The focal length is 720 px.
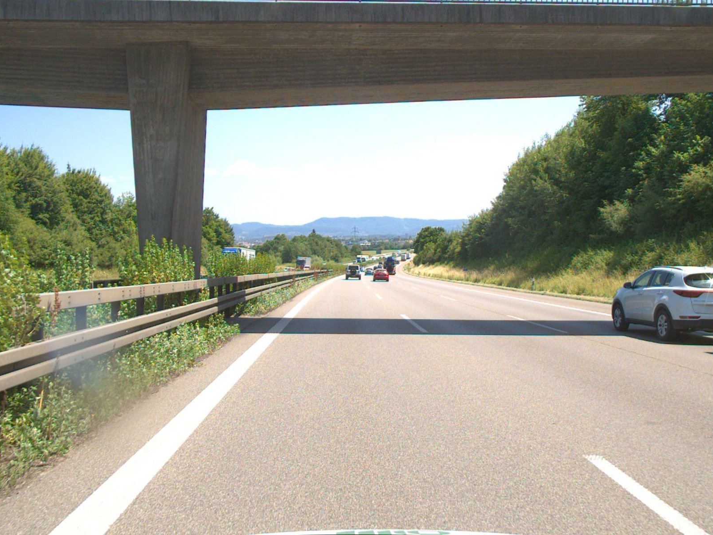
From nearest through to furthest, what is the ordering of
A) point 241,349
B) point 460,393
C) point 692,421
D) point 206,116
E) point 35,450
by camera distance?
point 35,450 < point 692,421 < point 460,393 < point 241,349 < point 206,116

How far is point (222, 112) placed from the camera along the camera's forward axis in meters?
19.8

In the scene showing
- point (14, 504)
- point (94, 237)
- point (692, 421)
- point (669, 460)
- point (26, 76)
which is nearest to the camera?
point (14, 504)

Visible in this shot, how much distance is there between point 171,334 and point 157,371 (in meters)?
2.86

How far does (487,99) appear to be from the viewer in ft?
67.8

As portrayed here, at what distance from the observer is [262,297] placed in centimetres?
2478

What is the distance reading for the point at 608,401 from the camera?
858 cm

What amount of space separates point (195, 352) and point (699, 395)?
712 centimetres

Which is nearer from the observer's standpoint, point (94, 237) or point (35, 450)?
point (35, 450)

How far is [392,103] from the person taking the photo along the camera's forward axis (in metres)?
20.2

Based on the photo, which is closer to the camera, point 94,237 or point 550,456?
point 550,456

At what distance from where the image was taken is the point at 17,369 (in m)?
6.21

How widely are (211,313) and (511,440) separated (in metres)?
9.85

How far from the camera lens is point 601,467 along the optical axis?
5689 millimetres

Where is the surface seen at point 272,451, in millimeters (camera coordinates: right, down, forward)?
(-708, 1468, 6036)

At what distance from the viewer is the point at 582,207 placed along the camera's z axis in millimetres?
65170

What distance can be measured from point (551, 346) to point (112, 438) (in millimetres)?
10372

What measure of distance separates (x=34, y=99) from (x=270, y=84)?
5.89 meters

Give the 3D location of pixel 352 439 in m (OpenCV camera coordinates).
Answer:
(-0.04, 1.49, 6.57)

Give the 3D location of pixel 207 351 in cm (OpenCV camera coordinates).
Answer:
(-252, 135, 1214)

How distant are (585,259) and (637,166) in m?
8.41

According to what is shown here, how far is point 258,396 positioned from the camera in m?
8.63

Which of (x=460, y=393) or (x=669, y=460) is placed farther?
(x=460, y=393)
